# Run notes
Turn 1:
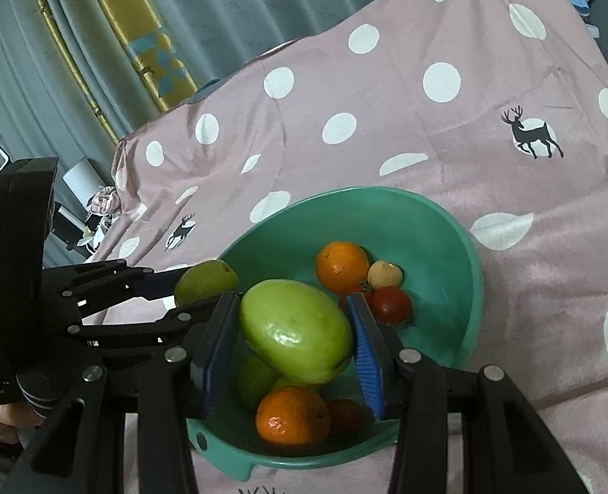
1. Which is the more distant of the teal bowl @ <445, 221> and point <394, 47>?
Of the teal bowl @ <445, 221> and point <394, 47>, the one farther from the camera is point <394, 47>.
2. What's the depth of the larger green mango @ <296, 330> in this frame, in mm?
Relative to the camera, the larger green mango @ <296, 330> sits at a depth of 94mm.
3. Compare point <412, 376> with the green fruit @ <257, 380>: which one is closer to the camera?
In the comparison between point <412, 376> and the green fruit @ <257, 380>, the closer to the camera is point <412, 376>.
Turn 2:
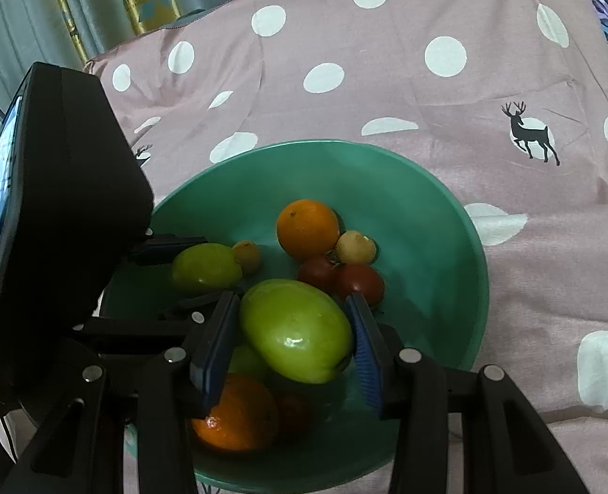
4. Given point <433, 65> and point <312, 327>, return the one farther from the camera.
Seen from the camera, of point <433, 65> and point <312, 327> the further one is point <433, 65>.
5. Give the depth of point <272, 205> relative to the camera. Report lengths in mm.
Point <272, 205> appears at a camera distance of 226mm.
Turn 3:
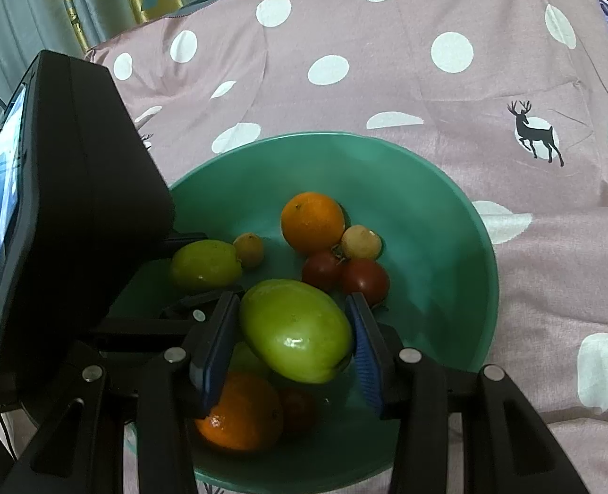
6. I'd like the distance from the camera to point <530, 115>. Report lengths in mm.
The depth of point <530, 115> is 267mm.
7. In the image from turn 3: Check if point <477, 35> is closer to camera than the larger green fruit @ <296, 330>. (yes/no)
No
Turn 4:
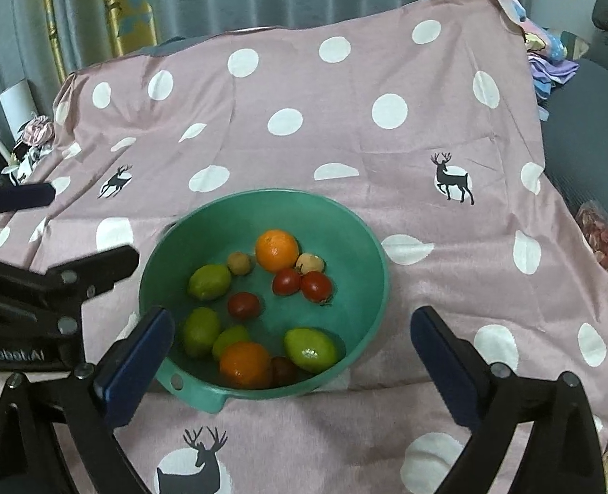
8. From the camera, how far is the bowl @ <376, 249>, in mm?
In camera coordinates, the bowl @ <376, 249> has a depth of 233mm.
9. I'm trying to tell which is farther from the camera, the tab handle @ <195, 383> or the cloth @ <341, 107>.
Looking at the tab handle @ <195, 383> and the cloth @ <341, 107>, the one further back is the cloth.
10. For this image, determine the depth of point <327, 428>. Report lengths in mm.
In this image, the depth of point <327, 428> is roughly 200mm.
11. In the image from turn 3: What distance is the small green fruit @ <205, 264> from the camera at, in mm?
Seen from the camera, the small green fruit @ <205, 264> lies at a depth of 160mm.
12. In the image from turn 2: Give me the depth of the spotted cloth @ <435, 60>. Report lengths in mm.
From where the picture was taken, the spotted cloth @ <435, 60> is about 336mm away.
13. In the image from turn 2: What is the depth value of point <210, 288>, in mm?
The depth of point <210, 288> is 162mm.
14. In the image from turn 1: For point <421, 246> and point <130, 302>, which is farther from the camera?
Between point <421, 246> and point <130, 302>, the greater distance from the camera belongs to point <130, 302>.
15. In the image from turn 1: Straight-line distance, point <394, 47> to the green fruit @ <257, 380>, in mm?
Going straight from point <394, 47> to the green fruit @ <257, 380> covers 534mm.
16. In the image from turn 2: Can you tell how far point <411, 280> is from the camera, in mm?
The distance from the camera to point <411, 280> is 182mm.
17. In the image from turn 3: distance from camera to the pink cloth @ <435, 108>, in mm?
The pink cloth @ <435, 108> sits 316mm from the camera.
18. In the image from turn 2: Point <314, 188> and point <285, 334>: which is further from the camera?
Measured from the camera, the farther of point <314, 188> and point <285, 334> is point <314, 188>.
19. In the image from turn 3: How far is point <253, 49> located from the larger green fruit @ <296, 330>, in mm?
Taking depth into account, point <253, 49> and the larger green fruit @ <296, 330> are 530mm apart.
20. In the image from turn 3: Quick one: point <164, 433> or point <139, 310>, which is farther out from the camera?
From the camera's viewpoint, the farther of point <139, 310> and point <164, 433> is point <139, 310>.
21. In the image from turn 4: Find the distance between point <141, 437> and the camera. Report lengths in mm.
The camera sees point <141, 437> at a depth of 178mm.
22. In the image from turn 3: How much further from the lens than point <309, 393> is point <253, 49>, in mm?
Point <253, 49> is farther from the camera than point <309, 393> by 293mm.
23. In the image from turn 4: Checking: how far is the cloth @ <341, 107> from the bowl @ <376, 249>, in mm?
The Euclidean distance from the cloth @ <341, 107> to the bowl @ <376, 249> measures 385mm.
